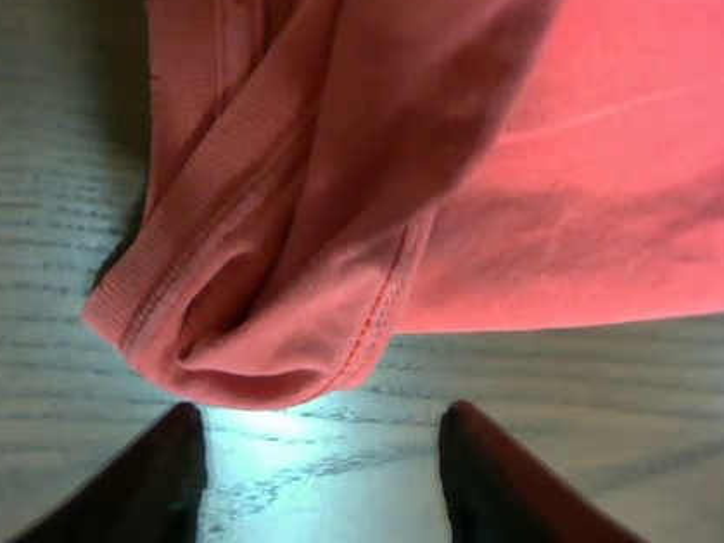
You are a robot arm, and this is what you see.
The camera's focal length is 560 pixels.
So is the cloth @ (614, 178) left of the fingers, or right of them?
Answer:
That's right.
I'm the arm. In my wrist camera, how far is the cloth above or below where I'm pointing?
Answer:
Moving 19 mm up aligns it.
how far is the cloth in front of gripper along the direction its pointing
Answer:
71 mm ahead.
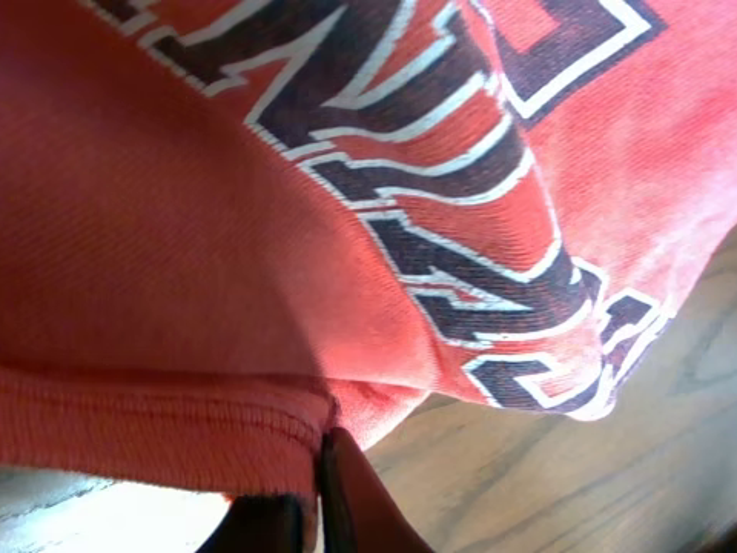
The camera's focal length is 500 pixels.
So is the cloth @ (211, 223) left of the fingers, or right of them?
Answer:
That's left.
I'm the arm. In my wrist camera, how far is the cloth @ (211, 223) above or below where I'm pointing?
Answer:
Moving 46 mm up aligns it.
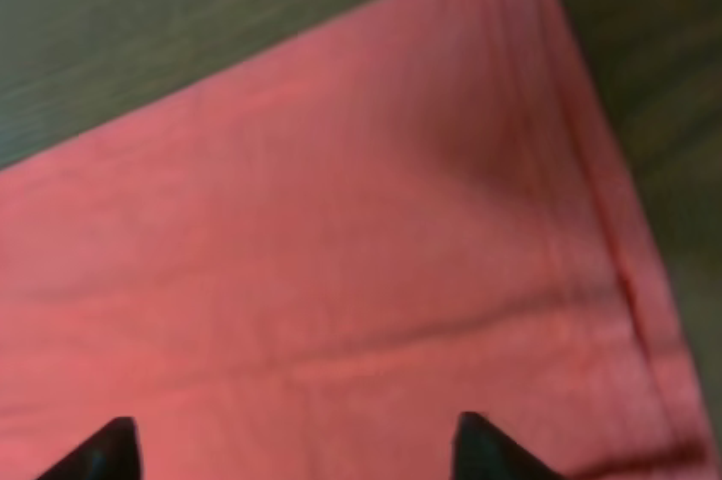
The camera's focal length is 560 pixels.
So is the cloth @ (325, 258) left of the fingers, or right of them?
Answer:
That's right.
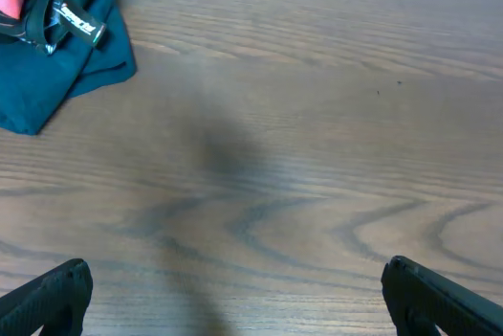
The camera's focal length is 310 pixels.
So is the cloth @ (1, 85) left of the fingers, or right of them?
Answer:
That's left.
